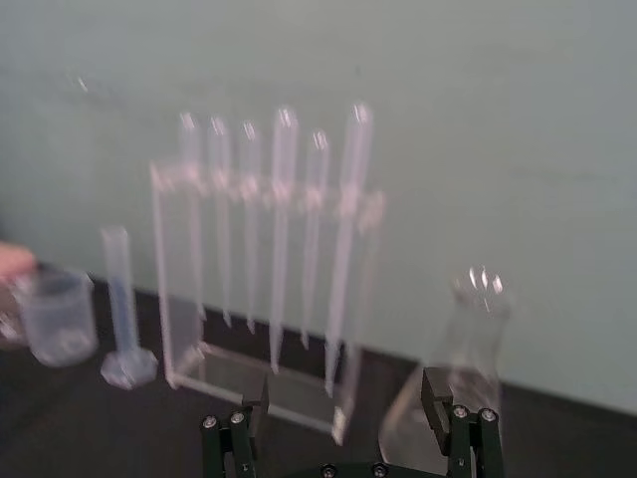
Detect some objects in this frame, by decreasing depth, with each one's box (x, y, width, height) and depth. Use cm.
1. clear test tube rack: [150, 156, 235, 287]; 73.2 cm
2. clear plastic pipette: [101, 226, 56, 163]; 34.2 cm
3. clear plastic beaker: [13, 270, 85, 96]; 32.4 cm
4. clear graduated cylinder: [102, 226, 36, 128]; 29.3 cm
5. clear plastic pipette: [179, 113, 26, 205]; 26.0 cm
6. clear plastic pipette: [208, 118, 23, 209]; 25.7 cm
7. clear graduated cylinder: [379, 267, 132, 208]; 23.9 cm
8. clear plastic pipette: [270, 108, 29, 265]; 23.8 cm
9. clear plastic pipette: [325, 104, 48, 292]; 23.4 cm

